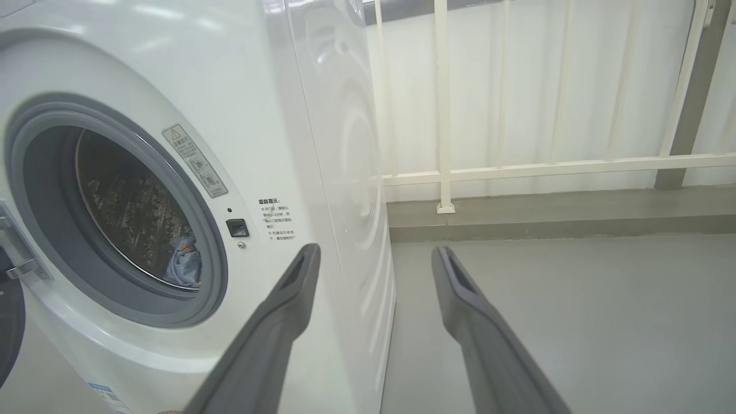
1. Is pixel (656, 107) more remote from the camera than pixel (330, 367)? (yes/no)
Yes.
2. Is pixel (586, 209) more remote from the camera than pixel (249, 276)? (yes/no)
Yes.
3. Is pixel (409, 243) more remote from the camera than pixel (69, 84)? (yes/no)
Yes.
4. Is pixel (321, 123) nearer than 20 centimeters to the camera or not? (yes/no)
No.
